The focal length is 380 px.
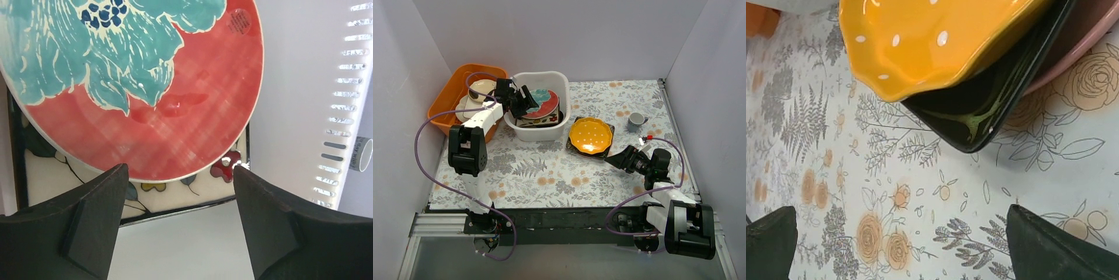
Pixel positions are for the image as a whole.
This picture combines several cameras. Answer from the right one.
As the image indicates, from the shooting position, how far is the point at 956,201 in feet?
0.751

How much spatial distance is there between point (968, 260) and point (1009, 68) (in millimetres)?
108

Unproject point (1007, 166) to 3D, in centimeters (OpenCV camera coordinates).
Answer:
(4.0, 1.4, 20.3)

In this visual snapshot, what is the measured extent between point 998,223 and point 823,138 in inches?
10.01

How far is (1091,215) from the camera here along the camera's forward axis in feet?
0.540

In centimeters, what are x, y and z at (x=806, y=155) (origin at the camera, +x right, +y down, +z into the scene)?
(-14.6, 1.8, 43.1)

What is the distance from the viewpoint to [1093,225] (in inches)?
6.42

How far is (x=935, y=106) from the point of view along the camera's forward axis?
0.688 feet

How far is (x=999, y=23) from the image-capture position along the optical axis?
0.156 m

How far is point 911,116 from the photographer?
27.7 cm

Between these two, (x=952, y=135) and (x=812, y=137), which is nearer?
(x=952, y=135)

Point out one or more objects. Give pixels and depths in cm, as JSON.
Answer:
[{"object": "pink-cream round plate", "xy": [1106, 7], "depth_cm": 16.4}, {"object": "black rectangular plate", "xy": [1000, 93], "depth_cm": 18.1}]

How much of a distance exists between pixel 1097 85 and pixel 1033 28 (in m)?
0.039

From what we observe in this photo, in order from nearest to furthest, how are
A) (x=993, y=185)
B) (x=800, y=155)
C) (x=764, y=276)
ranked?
1. (x=764, y=276)
2. (x=993, y=185)
3. (x=800, y=155)

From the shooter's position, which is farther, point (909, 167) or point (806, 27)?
point (806, 27)

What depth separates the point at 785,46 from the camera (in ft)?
1.820

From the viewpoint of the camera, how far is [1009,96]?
0.164 m

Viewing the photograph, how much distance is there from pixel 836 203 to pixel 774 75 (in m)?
0.319
